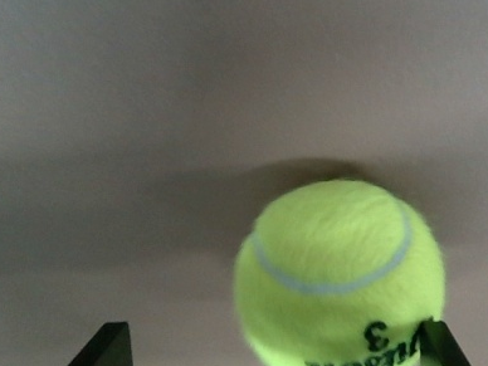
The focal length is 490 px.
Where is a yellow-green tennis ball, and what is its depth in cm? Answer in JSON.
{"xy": [338, 269], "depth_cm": 13.4}
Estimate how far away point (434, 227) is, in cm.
18.2
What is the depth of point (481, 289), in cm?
20.0
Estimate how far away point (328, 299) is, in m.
0.132
